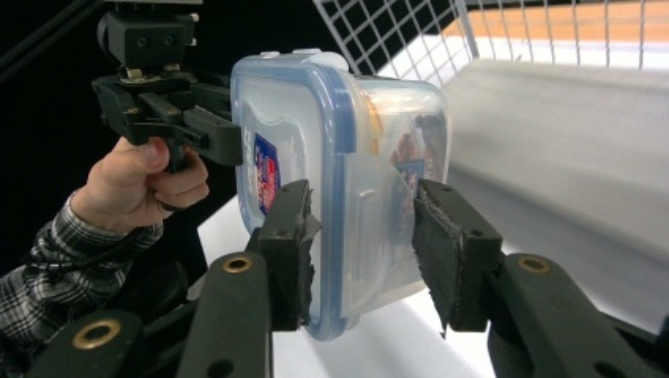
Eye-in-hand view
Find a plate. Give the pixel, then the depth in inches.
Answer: This image doesn't seem to have a plate in it.
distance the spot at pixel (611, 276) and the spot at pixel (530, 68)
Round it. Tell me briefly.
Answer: Somewhere around 9 inches.
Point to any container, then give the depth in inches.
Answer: (316, 118), 4 inches
